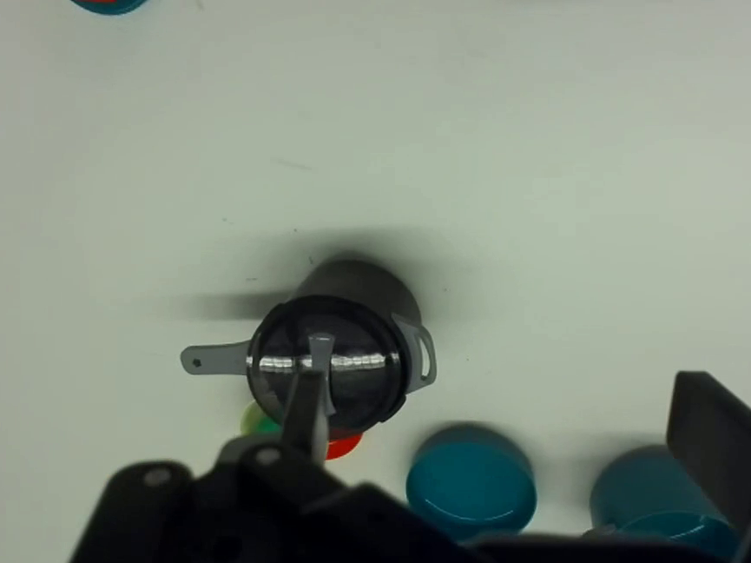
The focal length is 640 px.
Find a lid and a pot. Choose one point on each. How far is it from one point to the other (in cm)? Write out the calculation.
Lid: pixel (364, 391), depth: about 45.9 cm
Pot: pixel (353, 281), depth: about 46.8 cm
Gap across the image: about 8.0 cm
Depth gap = 46.8 - 45.9 = 0.9 cm
Distance = sqrt(gap across the image^2 + depth gap^2) = sqrt(8.0^2 + 0.9^2) = 8.1 cm
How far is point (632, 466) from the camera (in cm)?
52.6
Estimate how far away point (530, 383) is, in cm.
53.8
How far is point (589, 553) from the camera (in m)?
0.094
